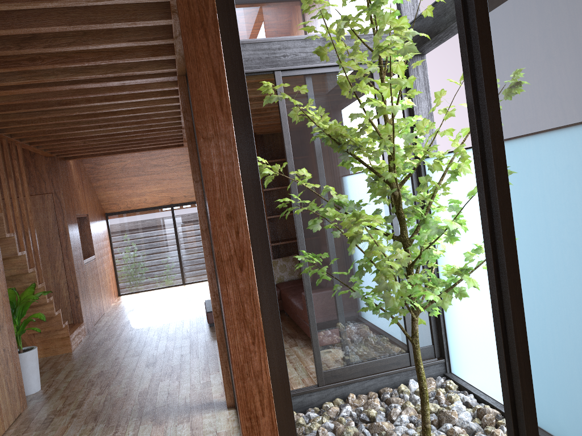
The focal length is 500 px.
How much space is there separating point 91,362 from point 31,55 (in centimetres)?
340

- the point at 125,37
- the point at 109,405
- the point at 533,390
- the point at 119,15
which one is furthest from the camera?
the point at 109,405

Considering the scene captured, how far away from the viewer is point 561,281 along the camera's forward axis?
5.42 ft

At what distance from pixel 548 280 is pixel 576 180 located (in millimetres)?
342

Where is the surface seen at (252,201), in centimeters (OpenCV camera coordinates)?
(-14, -6, 145)

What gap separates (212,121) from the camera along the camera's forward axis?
137cm

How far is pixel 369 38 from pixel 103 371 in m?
3.79

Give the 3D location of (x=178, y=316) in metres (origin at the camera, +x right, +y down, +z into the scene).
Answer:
(-1.63, 1.29, 6.79)

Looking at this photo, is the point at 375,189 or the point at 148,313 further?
the point at 148,313

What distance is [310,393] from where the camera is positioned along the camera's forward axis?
3.61m

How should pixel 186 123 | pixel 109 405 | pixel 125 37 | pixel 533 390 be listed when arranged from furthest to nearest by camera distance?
pixel 109 405, pixel 186 123, pixel 125 37, pixel 533 390

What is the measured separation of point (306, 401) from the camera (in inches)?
142

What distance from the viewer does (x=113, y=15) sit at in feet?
7.60

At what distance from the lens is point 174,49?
2.92m

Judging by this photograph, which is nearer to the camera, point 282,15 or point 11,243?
point 282,15

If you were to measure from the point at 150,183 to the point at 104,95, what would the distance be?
534 centimetres

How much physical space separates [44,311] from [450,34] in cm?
464

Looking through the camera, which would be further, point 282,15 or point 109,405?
point 109,405

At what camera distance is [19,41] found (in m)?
2.49

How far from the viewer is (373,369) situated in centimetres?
372

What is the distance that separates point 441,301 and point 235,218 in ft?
5.25

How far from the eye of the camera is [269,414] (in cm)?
142

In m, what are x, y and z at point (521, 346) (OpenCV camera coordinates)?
(0.71, 0.40, 1.61)
